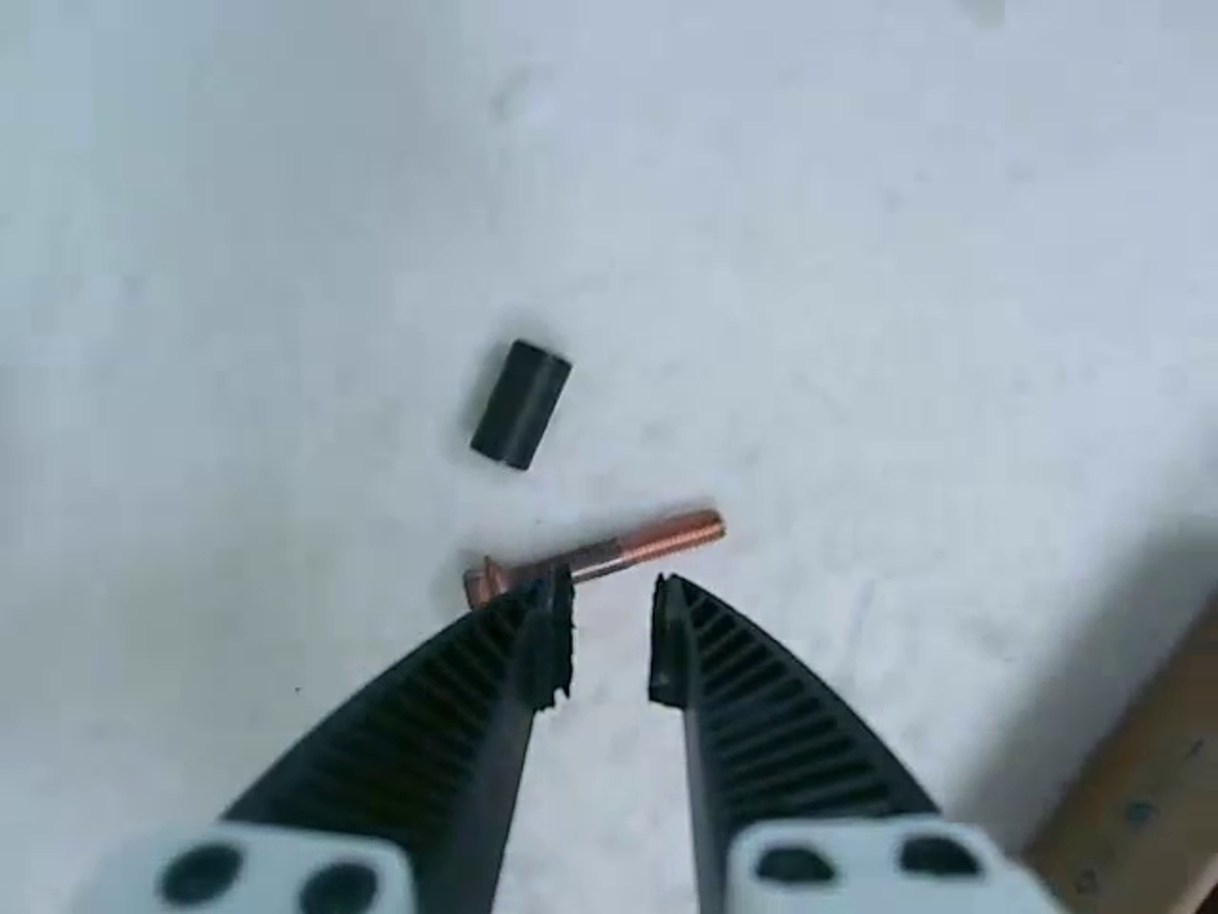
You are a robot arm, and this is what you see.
Prompt: length the sleeve please
Response: I'd say 3.3 cm.

Prompt: In the actual world, the table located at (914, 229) is how far from the sleeve located at (518, 404)?
Response: Looks like 12.5 cm.

Prompt: To pick up the sleeve, how wide is it across?
Response: That'd be about 1.8 cm.

Prompt: Guess how far the sleeve is from the lens.
Response: The camera is 23.5 cm from the sleeve.

Prompt: Tell me how far into the scene the table sits, measured from the camera.
Response: It's roughly 25.0 cm from the lens.

